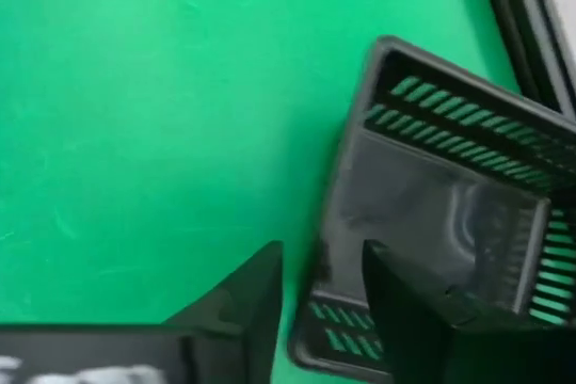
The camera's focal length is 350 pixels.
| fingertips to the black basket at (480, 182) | 0.107 meters |
